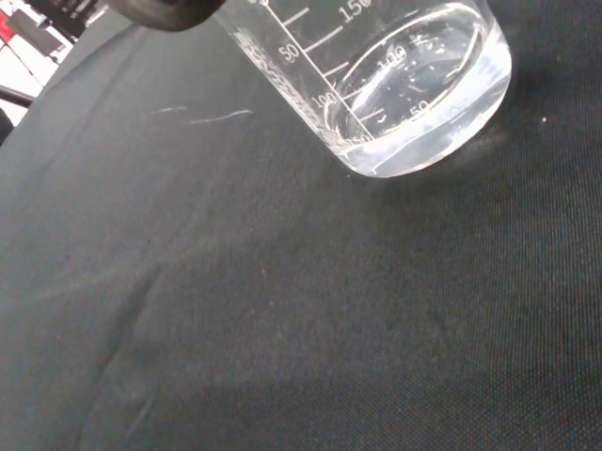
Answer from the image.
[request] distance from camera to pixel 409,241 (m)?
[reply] 0.164 metres.
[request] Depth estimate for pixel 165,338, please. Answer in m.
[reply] 0.214 metres.
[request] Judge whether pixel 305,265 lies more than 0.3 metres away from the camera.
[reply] Nope.
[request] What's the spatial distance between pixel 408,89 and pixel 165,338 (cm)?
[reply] 12.5 centimetres.
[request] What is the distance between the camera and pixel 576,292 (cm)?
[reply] 12.4 centimetres.
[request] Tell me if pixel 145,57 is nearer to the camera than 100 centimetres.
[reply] Yep.
